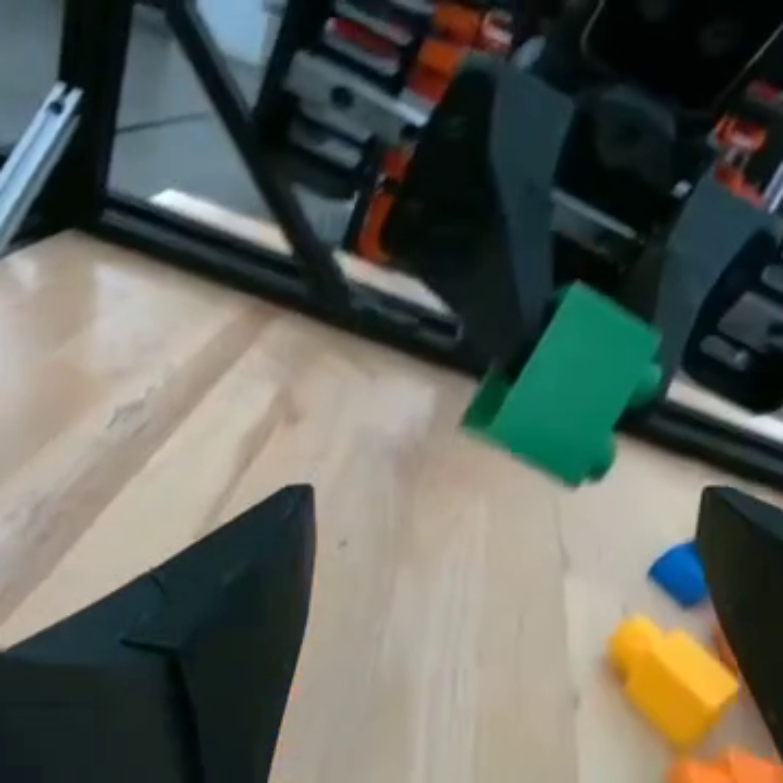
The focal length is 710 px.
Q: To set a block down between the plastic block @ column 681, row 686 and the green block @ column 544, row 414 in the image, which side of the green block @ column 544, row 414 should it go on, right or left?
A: right
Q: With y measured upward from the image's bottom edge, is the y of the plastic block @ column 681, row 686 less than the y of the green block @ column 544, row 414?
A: yes
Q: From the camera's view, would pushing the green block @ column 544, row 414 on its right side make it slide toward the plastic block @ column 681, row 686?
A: no
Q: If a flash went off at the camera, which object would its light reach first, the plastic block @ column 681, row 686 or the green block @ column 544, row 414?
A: the green block
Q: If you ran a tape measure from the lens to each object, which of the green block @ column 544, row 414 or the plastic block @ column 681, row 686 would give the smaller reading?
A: the green block
